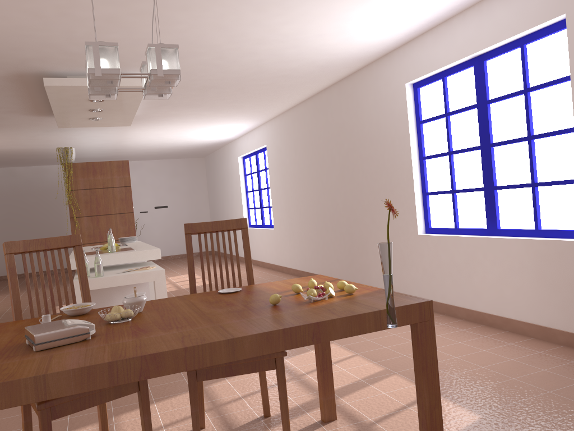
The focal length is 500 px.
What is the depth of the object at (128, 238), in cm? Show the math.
Endpoints: (118, 239), (137, 237)
Physical span ≈ 24.0 cm
Span in the image = sqrt((137 - 118)^2 + (239 - 237)^2) = 19 px
Depth = focal length * physical span / span in the image = 500 * 24.0 / 19 = 631.6 cm
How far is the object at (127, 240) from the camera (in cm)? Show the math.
Endpoints: (119, 240), (137, 239)
Physical span ≈ 24.4 cm
Span in the image = sqrt((137 - 119)^2 + (240 - 239)^2) = 18 px
Depth = focal length * physical span / span in the image = 500 * 24.4 / 18 = 677.8 cm
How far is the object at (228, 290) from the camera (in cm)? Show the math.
Endpoints: (218, 291), (241, 289)
Physical span ≈ 10.8 cm
Span in the image = sqrt((241 - 218)^2 + (291 - 289)^2) = 23 px
Depth = focal length * physical span / span in the image = 500 * 10.8 / 23 = 234.8 cm
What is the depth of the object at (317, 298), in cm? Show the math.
Endpoints: (300, 293), (330, 293)
Physical span ≈ 11.5 cm
Span in the image = 330 - 300 = 30 px
Depth = focal length * physical span / span in the image = 500 * 11.5 / 30 = 191.7 cm
